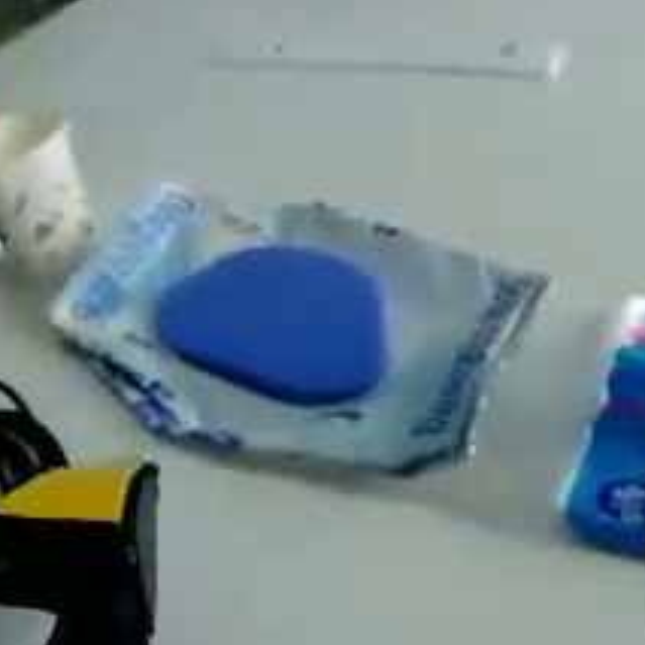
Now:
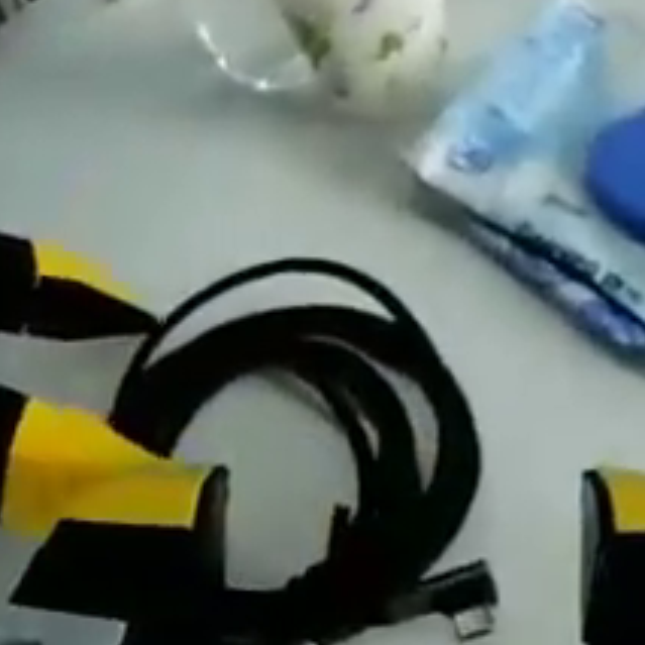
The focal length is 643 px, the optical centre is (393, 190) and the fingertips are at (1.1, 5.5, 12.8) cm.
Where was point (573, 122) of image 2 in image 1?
[157, 281]
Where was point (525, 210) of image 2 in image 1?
[111, 343]
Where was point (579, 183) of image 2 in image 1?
[151, 323]
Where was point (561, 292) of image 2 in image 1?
[125, 394]
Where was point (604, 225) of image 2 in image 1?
[161, 351]
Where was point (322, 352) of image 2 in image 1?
out of view
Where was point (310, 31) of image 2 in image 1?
out of view
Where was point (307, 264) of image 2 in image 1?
out of view
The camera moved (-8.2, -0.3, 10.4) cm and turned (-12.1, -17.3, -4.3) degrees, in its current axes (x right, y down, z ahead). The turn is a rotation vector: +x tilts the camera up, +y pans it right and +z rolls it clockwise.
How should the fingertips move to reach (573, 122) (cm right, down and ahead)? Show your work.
Match in image 1: (157, 281)
Lens distortion: too large to triangulate
Depth ≈ 21.1 cm
Right of the camera ≈ 6.1 cm
Down from the camera ≈ -2.3 cm
From the fingertips = (right, down, depth) - fingertips = (6.1, -2.3, 21.1) - (1.1, 5.5, 12.8) = (5.0, -7.8, 8.3) cm
Would closing now pinch that exact spot? no
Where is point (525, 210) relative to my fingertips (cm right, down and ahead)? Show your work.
Match in image 1: (111, 343)
Lens distortion: too large to triangulate
Depth ≈ 18.8 cm
Right of the camera = (x - centre x) × depth / focal length = (525 - 393) × 18.8 / 643 = 3.9 cm
Down from the camera = (y - centre y) × depth / focal length = (210 - 190) × 18.8 / 643 = 0.6 cm
From the fingertips = (right, down, depth) - fingertips = (3.9, 0.6, 18.8) - (1.1, 5.5, 12.8) = (2.8, -4.9, 6.0) cm
Would closing now pinch that exact spot? no
